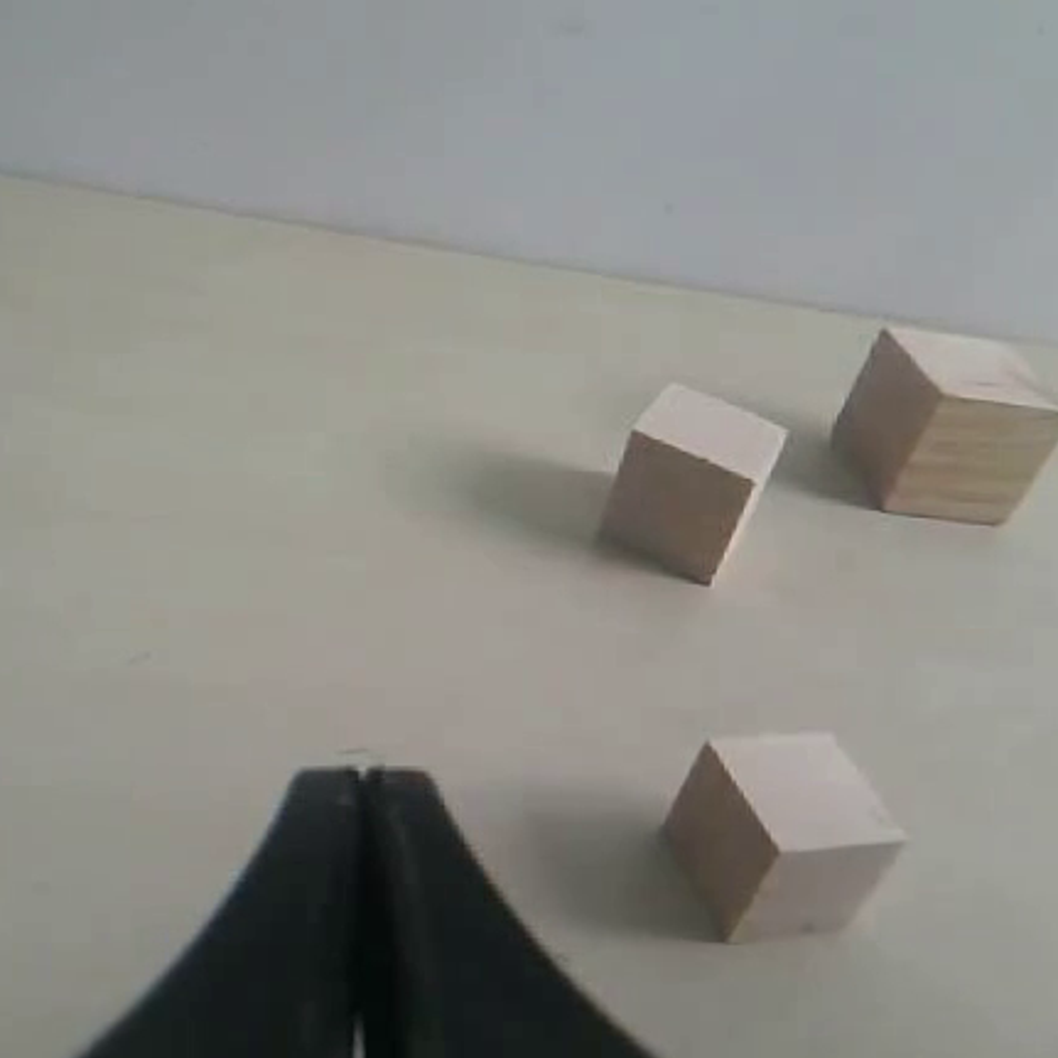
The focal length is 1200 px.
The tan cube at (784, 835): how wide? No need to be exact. 5 centimeters
